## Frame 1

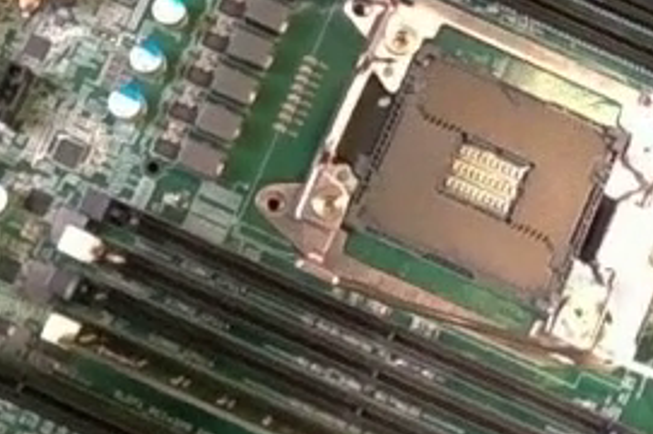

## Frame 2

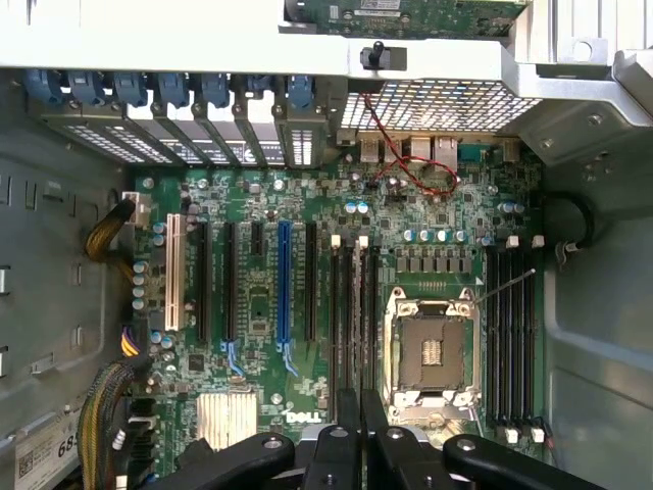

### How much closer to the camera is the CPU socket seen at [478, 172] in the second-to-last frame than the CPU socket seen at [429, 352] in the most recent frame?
69 millimeters

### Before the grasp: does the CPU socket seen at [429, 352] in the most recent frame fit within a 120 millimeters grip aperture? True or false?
True

